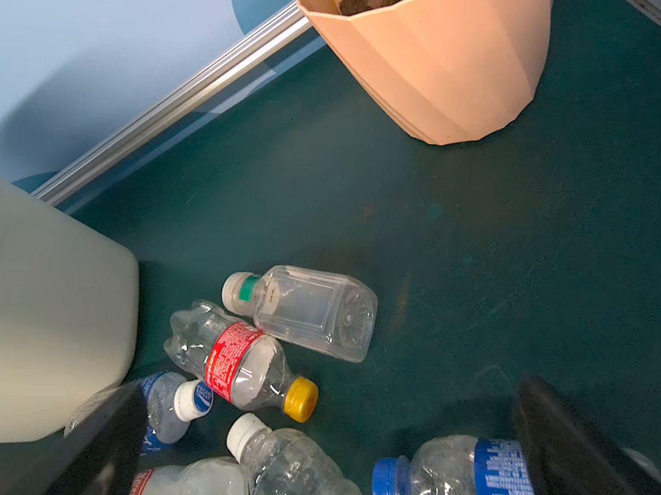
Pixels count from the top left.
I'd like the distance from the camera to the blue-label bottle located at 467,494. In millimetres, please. 235 mm
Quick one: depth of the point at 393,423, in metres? 0.320 m
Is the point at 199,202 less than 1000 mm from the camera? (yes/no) yes
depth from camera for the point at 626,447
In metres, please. 0.250 m
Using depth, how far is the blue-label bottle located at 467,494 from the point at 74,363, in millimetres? 396 mm
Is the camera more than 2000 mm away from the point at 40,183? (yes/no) no
